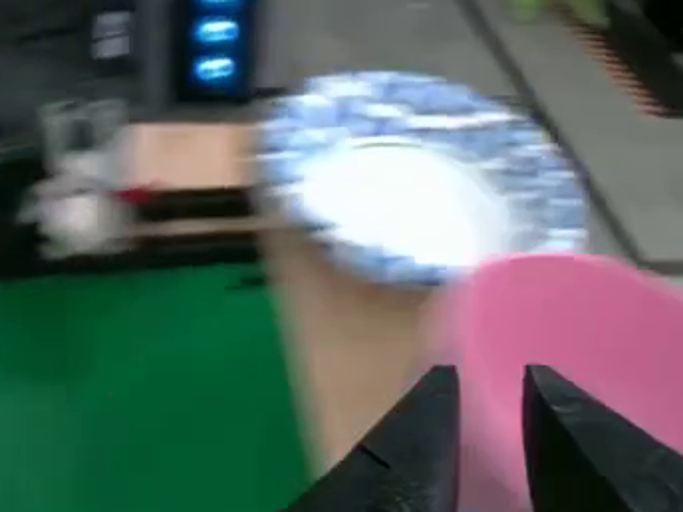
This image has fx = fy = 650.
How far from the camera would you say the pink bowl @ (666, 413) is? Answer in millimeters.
Roughly 231 millimeters.

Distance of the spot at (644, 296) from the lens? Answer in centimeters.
24.0 centimeters, roughly.

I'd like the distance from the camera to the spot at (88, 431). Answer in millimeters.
Somewhere near 431 millimeters.

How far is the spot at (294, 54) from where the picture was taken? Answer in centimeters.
240.9 centimeters from the camera.

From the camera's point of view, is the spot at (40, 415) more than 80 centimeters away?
no

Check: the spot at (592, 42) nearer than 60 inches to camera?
no

